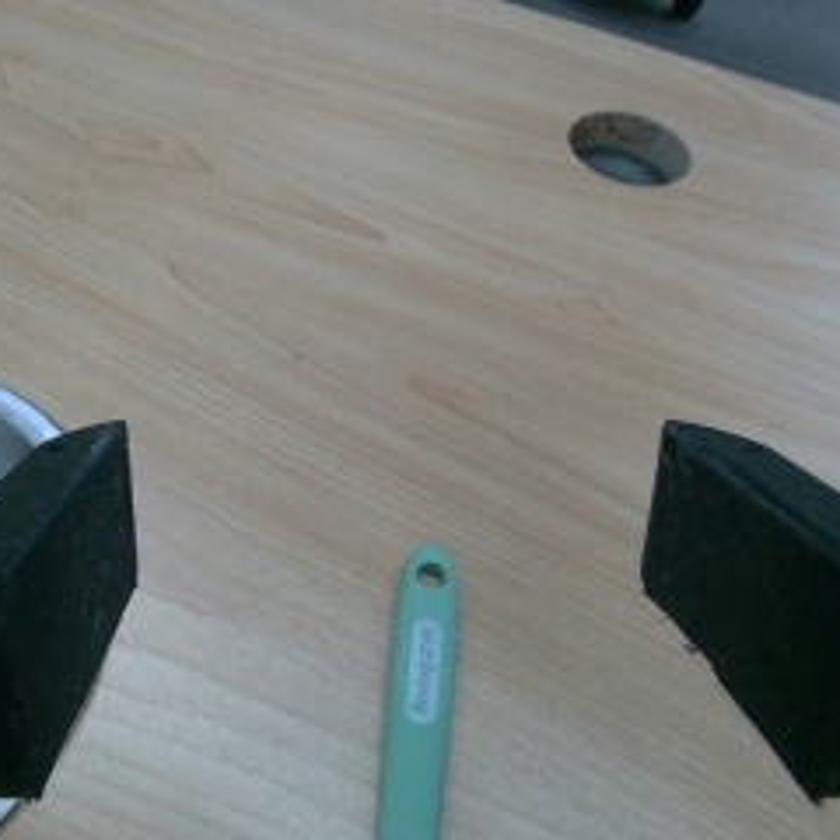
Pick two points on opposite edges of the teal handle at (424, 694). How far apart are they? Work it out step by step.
Physical size ~ 1.4 cm
Endpoints: (391, 691), (453, 697)
Size in pixels = sqrt((453 - 391)**2 + (697 - 691)**2) = 62 px
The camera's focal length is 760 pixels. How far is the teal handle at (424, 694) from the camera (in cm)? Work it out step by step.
Distance = focal length * physical size / size in pixels = 760 * 1.4 / 62 = 17.2 cm
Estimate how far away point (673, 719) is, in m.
0.177
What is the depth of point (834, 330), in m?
0.253
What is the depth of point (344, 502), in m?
0.206
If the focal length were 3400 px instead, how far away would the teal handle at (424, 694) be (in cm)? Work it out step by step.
Distance = focal length * physical size / size in pixels = 3400 * 1.4 / 62 = 76.8 cm
